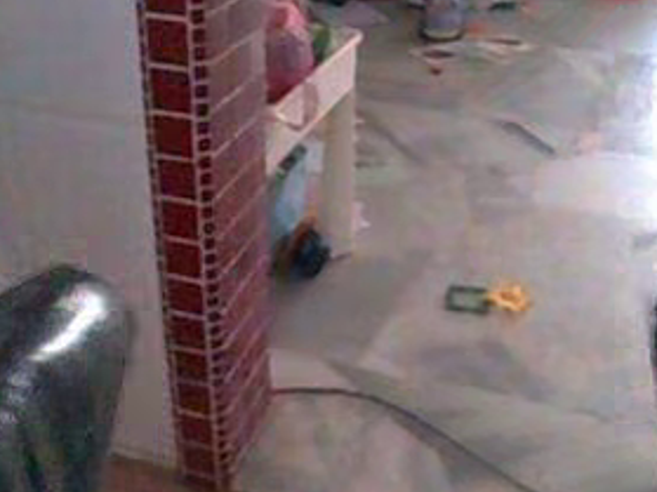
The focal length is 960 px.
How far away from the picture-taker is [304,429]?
1.256 m

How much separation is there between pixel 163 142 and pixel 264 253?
252 mm

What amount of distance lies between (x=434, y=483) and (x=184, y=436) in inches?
12.30

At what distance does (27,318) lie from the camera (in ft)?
0.289

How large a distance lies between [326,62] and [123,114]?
45.9 centimetres

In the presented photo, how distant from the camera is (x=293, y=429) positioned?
4.120 feet

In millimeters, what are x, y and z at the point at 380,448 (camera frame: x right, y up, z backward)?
(66, -261, -1227)

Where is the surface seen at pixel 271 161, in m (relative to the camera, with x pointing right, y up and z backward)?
(-0.072, 0.107, -1.207)

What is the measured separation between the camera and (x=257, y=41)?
1.015 m

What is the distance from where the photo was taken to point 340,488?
1.166 m

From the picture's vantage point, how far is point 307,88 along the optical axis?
4.222 feet

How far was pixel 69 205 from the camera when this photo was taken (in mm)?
1044

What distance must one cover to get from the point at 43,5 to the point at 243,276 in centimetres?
36.6

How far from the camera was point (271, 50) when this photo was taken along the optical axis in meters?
1.206

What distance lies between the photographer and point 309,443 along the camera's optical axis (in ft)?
4.050

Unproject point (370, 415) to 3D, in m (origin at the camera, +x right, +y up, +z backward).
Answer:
(0.056, -0.228, -1.284)
